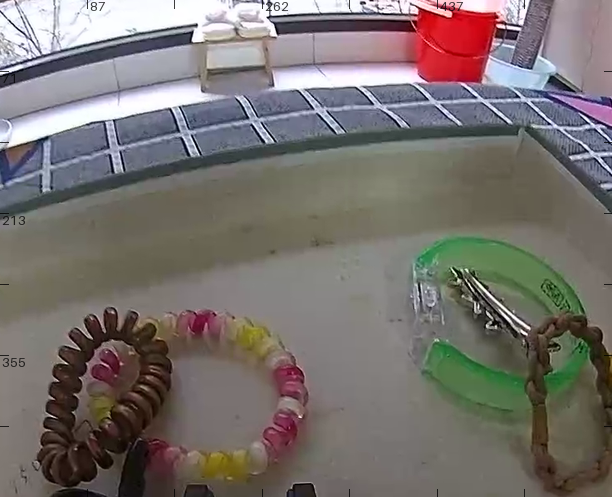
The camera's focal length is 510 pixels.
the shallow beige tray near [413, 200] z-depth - 184 mm
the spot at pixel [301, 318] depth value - 138 mm
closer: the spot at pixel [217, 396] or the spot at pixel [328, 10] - The spot at pixel [217, 396]
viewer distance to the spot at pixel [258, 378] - 124 mm
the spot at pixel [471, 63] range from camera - 1707 mm
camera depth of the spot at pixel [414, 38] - 1894 mm
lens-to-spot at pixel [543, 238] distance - 173 mm
